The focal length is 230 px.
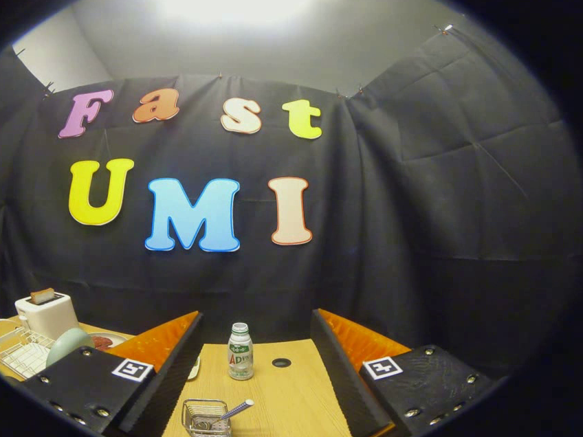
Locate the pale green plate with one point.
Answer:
(68, 343)

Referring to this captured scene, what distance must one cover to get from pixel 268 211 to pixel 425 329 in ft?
2.575

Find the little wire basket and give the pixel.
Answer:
(207,420)

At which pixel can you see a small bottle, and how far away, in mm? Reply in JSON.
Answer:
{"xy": [240, 351], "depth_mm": 402}

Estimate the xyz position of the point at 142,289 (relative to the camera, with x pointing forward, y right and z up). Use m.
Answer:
(0.642, -0.527, -0.295)

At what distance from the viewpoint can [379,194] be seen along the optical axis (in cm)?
87.1

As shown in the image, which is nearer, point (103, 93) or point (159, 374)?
point (159, 374)

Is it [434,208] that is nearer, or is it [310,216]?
[434,208]

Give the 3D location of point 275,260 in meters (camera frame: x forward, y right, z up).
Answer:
(0.826, -0.058, -0.181)

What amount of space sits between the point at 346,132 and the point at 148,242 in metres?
1.016

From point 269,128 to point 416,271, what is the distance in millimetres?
877

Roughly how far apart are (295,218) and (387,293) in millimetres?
490

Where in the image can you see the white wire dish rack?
(18, 354)

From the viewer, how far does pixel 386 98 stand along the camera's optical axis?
0.835 metres

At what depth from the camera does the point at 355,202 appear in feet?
3.036

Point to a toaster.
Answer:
[47,312]

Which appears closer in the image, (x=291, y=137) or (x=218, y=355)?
(x=218, y=355)

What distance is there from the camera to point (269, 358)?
1.801 feet

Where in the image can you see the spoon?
(236, 410)

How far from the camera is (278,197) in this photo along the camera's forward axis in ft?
2.830

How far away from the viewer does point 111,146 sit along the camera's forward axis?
26.13 inches

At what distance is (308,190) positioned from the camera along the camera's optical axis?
910mm

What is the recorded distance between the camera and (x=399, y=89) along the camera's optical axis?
75.0 centimetres
